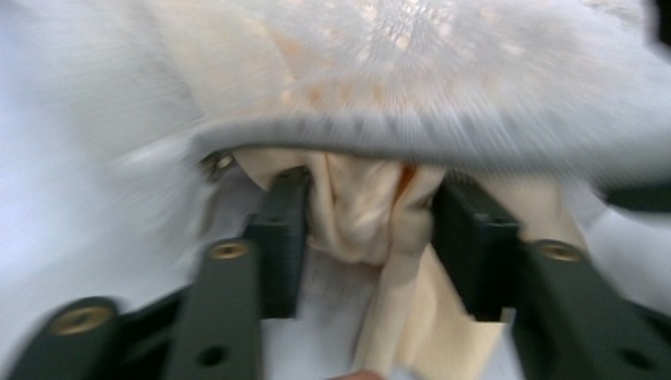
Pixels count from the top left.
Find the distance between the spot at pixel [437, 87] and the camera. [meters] 0.095
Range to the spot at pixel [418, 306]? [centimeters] 13.1
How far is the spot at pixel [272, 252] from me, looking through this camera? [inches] 3.1
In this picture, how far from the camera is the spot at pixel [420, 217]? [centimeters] 9.8
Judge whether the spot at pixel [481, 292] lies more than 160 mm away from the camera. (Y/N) N
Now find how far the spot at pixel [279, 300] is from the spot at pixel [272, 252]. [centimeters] 1.2
